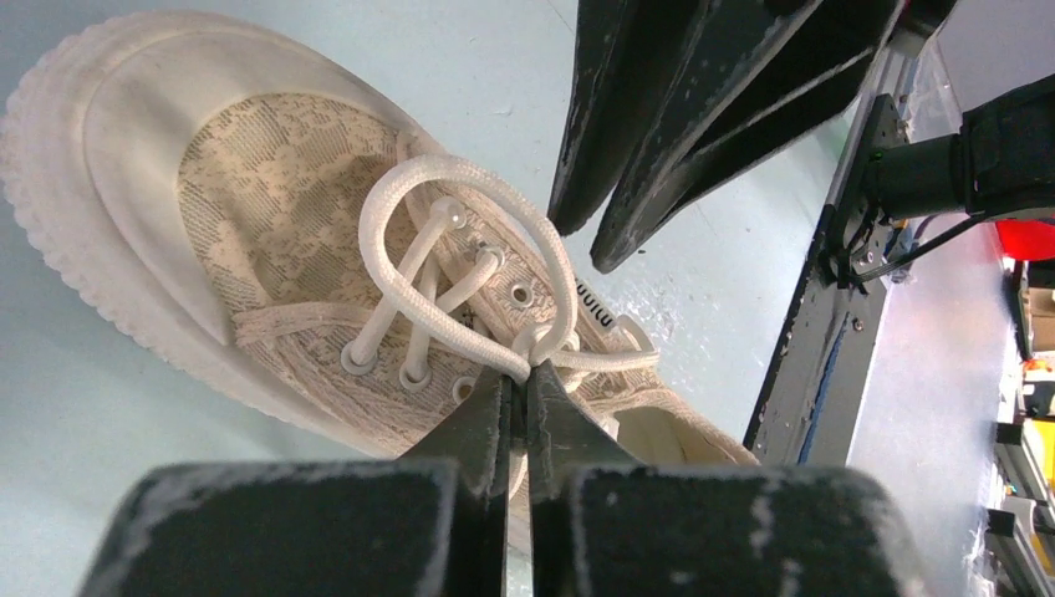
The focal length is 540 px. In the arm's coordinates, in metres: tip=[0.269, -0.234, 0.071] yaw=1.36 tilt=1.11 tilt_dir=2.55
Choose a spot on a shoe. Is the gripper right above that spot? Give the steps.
Shoe: pixel (229, 185)
Going straight down, the gripper lands at: (416, 361)
Gap right in the picture: about -0.071 m
Gap up in the picture: about 0.042 m
Picture right, in the arm's axes = (cos(yaw), sin(yaw)) = (cos(1.36), sin(1.36)) = (0.209, 0.978)
Picture up, in the arm's axes = (-sin(yaw), cos(yaw)) = (-0.978, 0.209)
Move = gap right * picture right + gap up * picture up = -0.071 * (0.209, 0.978) + 0.042 * (-0.978, 0.209) = (-0.056, -0.061) m
New position = tip + move = (0.269, -0.234) + (-0.056, -0.061) = (0.213, -0.295) m
Distance to move = sqrt((-0.056)^2 + (-0.061)^2) = 0.083 m
Lined up (within 0.02 m)? 0.083 >= 0.02, so no
